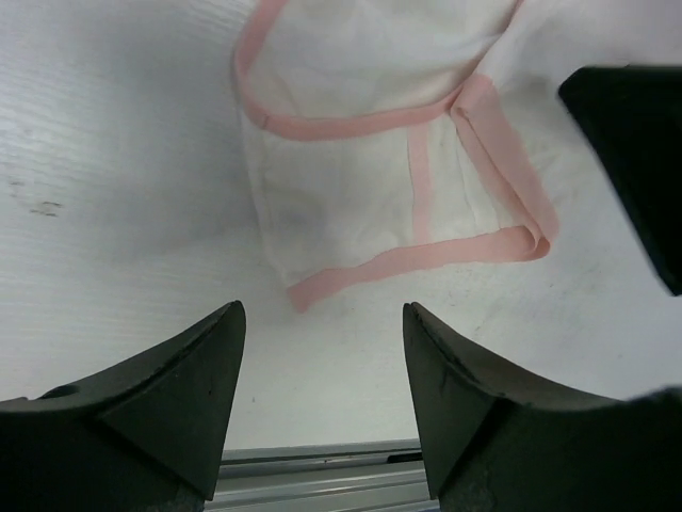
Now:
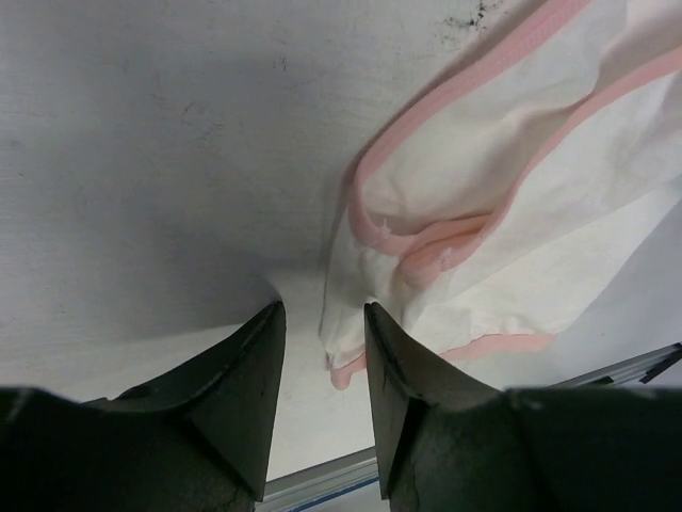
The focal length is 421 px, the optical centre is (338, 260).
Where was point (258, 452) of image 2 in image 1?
on the gripper
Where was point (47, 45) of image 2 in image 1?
out of view
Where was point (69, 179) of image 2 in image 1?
out of view
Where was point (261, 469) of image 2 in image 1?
on the gripper
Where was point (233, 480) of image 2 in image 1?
on the gripper
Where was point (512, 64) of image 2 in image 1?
out of view
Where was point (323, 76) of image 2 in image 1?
out of view
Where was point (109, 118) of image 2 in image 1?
out of view
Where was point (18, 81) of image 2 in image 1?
out of view
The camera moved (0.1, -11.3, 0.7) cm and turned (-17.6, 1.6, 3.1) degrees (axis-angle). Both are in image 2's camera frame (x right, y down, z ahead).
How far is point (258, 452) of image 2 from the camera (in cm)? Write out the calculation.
Match in image 1: it moves with the camera, so can't triangulate
Depth ≈ 10.3 cm
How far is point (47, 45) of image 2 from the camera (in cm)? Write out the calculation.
Match in image 1: out of view, so can't triangulate
Depth ≈ 7.0 cm
